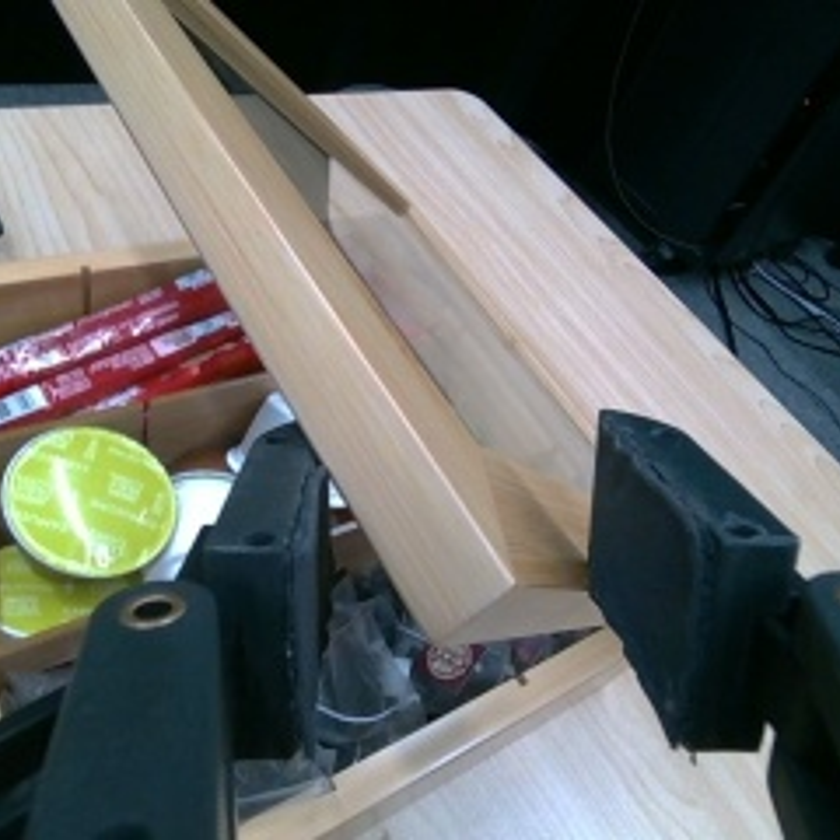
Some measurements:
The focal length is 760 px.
how wide would u say the lid at [85, 484] is
Give it in millimeters.
about 51 millimetres
